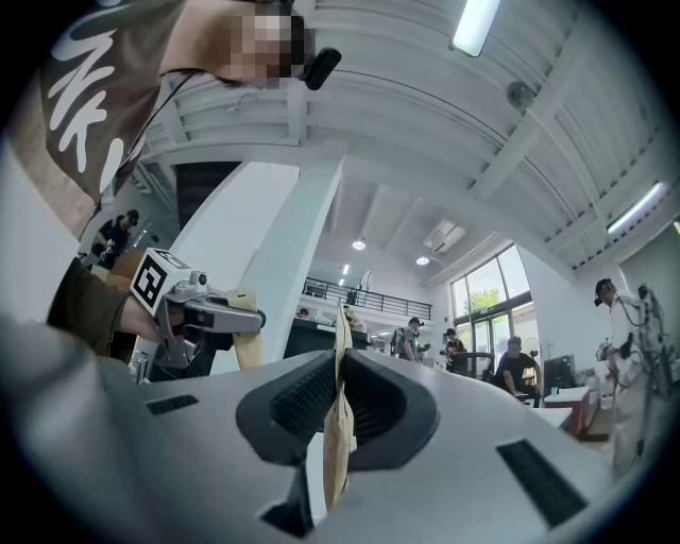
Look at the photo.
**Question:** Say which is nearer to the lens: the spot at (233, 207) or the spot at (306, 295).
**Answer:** spot at (233, 207)

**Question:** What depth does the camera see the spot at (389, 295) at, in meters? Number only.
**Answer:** 7.16

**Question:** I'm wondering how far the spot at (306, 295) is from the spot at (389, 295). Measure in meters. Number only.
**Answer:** 3.75

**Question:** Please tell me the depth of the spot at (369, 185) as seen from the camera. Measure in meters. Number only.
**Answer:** 5.30

